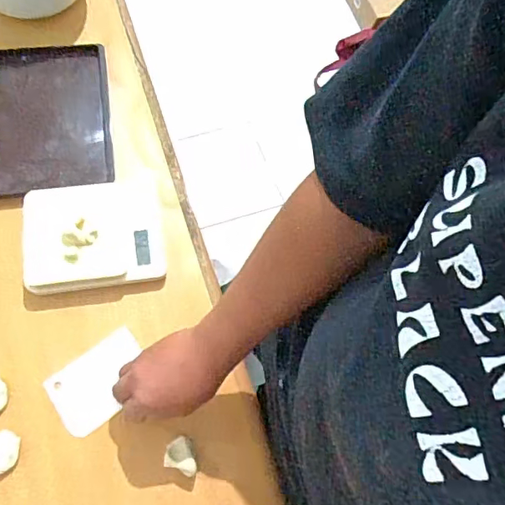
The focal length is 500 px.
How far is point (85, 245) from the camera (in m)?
0.626
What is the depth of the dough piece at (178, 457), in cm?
54.6
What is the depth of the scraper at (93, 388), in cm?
58.9
